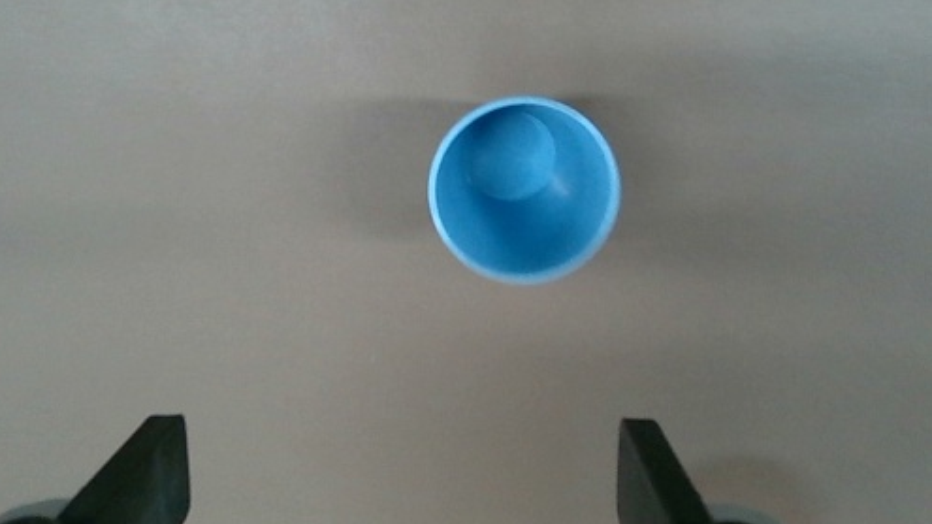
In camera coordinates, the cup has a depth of 42 centimetres.
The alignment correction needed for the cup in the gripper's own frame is 5 centimetres to the right and 5 centimetres up.
